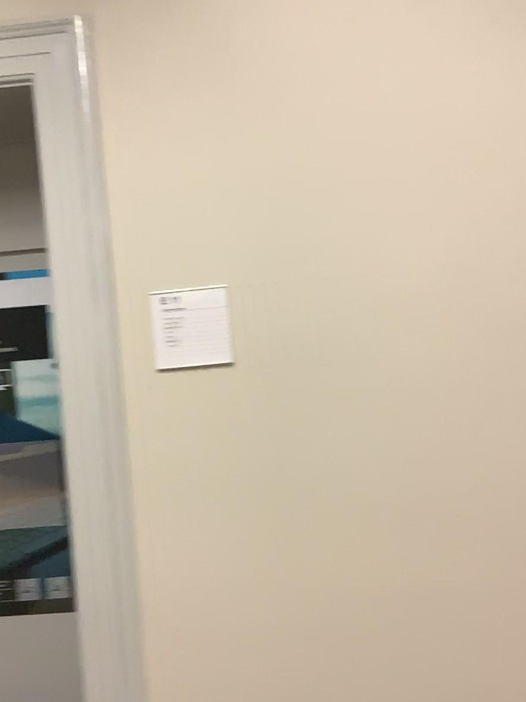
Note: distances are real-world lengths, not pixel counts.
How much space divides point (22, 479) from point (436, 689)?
152 centimetres

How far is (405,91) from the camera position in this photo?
2.56m

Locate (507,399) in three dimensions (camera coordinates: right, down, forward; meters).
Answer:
(0.65, 0.13, 2.55)

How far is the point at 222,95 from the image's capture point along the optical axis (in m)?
2.57

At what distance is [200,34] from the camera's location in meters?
2.57

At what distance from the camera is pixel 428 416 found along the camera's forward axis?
256cm

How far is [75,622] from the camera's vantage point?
8.90 ft

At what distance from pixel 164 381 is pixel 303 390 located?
376 mm

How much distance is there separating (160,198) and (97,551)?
97 centimetres

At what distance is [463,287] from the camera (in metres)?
2.55

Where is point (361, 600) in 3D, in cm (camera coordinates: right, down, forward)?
(26, 67, 256)

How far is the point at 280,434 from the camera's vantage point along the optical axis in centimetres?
257

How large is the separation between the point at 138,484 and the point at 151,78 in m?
1.11

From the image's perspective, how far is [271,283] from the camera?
2570 mm

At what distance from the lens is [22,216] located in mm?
3189

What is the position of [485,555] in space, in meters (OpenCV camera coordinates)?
(0.59, 0.54, 2.55)
